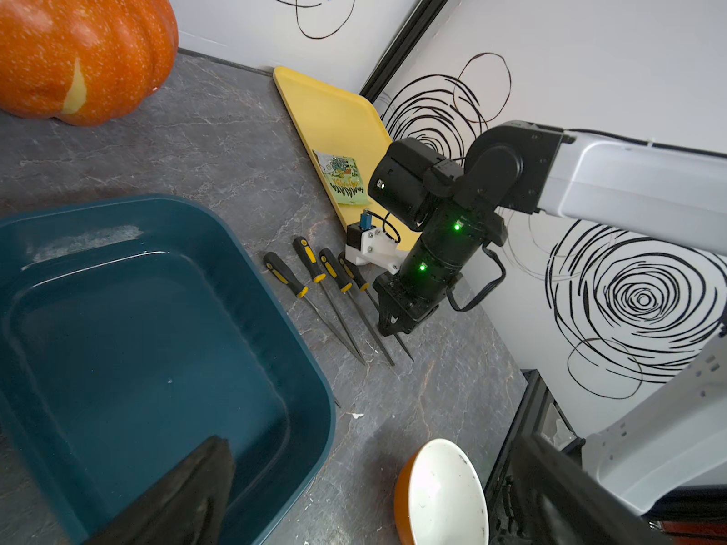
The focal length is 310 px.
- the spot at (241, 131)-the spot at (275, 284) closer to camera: spot at (275, 284)
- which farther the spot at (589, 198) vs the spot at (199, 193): spot at (199, 193)
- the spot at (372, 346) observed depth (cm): 41
